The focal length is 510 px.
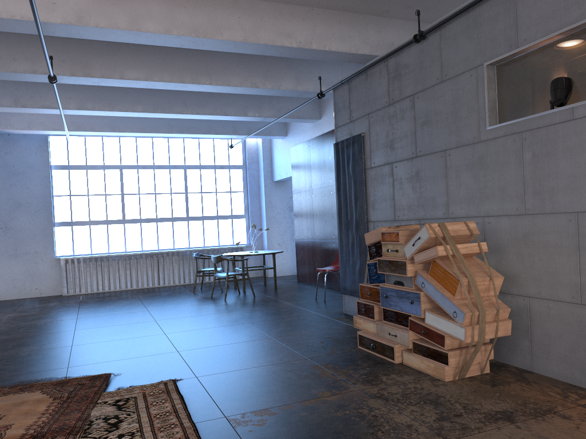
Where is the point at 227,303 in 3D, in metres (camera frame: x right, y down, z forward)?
(-1.54, 1.30, 8.99)

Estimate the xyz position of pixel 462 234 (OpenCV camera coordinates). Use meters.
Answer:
(1.27, 0.03, 4.33)

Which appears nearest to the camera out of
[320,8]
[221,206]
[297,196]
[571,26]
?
[571,26]

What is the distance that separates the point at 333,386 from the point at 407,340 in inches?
34.4

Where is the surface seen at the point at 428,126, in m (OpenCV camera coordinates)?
(1.22, -1.11, 5.41)

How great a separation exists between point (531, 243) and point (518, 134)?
3.05 ft

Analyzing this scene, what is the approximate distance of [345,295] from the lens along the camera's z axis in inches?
293

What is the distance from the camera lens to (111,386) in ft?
14.7

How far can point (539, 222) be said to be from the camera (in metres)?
4.14

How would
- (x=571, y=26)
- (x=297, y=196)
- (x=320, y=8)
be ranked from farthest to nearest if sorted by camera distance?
(x=297, y=196)
(x=320, y=8)
(x=571, y=26)

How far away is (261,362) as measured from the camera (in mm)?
5025

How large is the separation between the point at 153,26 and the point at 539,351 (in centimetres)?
494

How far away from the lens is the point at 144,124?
10.9 m

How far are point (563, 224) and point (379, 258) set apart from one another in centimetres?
170

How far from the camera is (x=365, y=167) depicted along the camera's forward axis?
21.9 feet

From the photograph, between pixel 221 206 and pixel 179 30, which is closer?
pixel 179 30

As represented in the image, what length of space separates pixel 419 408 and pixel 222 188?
10.5m

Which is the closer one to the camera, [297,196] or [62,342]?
[62,342]

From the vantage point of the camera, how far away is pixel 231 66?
24.9 feet

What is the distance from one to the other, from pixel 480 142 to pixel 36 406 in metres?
4.38

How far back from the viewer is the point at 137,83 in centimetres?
719

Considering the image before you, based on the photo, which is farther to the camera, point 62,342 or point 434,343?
point 62,342

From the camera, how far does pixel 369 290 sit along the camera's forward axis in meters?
5.38
